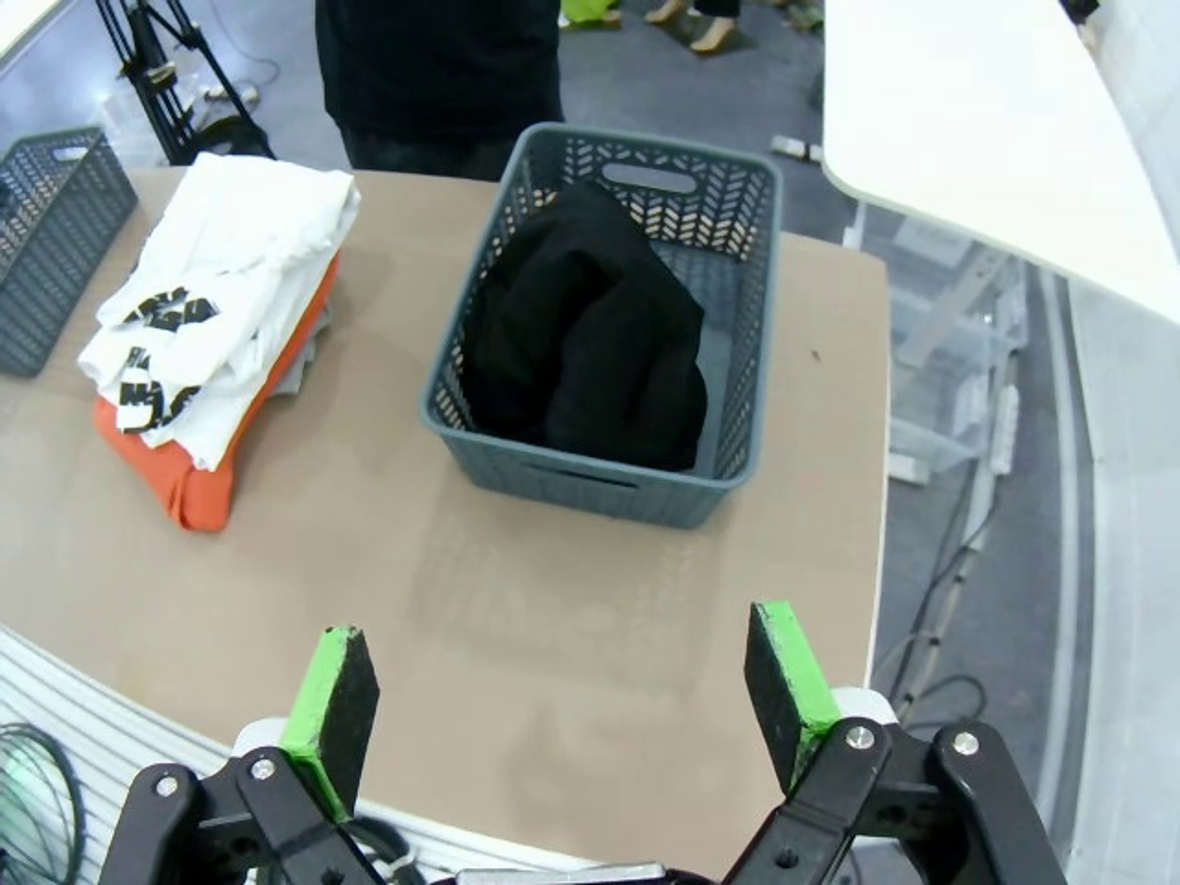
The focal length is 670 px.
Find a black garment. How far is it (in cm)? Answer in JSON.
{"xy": [585, 351], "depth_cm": 41.8}
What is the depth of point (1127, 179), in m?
0.746
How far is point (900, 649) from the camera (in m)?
1.343
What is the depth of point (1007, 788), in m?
0.076
